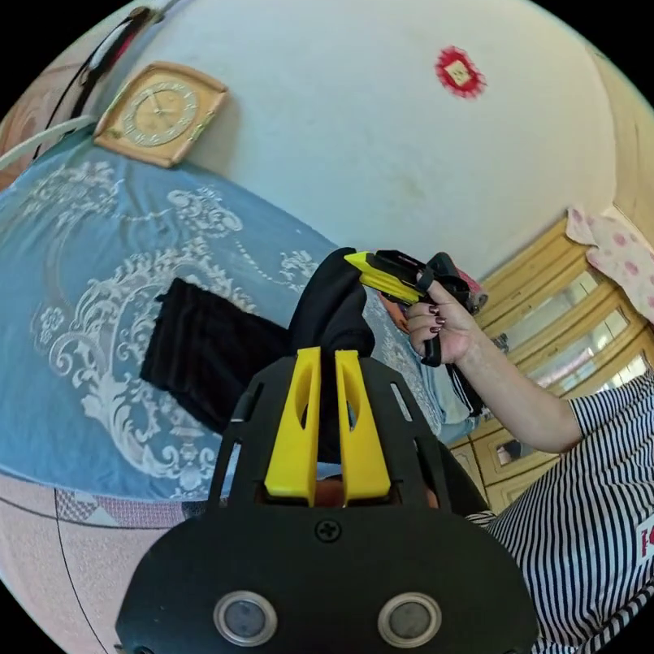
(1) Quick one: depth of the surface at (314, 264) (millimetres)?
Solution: 1098 mm
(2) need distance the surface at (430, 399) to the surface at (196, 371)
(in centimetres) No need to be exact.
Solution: 113 cm
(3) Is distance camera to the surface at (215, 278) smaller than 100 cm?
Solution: yep
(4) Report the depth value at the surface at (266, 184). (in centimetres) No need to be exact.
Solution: 114 cm
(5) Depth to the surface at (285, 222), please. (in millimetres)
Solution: 1168 mm
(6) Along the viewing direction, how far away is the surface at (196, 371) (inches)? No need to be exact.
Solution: 15 in
